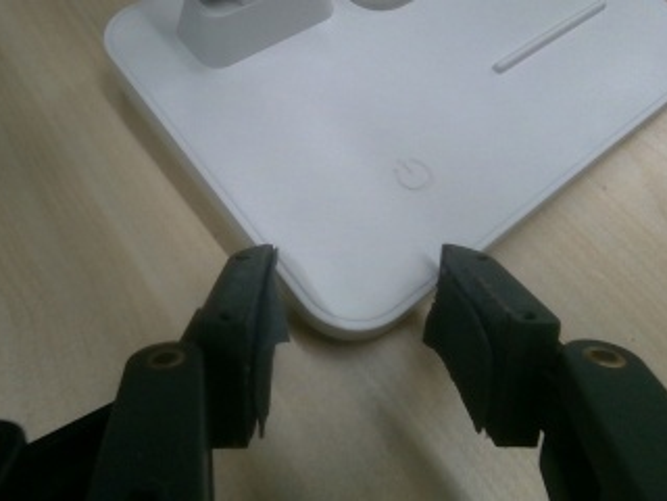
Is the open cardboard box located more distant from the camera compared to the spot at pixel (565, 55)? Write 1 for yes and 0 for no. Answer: Not found.
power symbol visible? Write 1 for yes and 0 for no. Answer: 1
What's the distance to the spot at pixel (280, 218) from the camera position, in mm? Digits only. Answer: 101
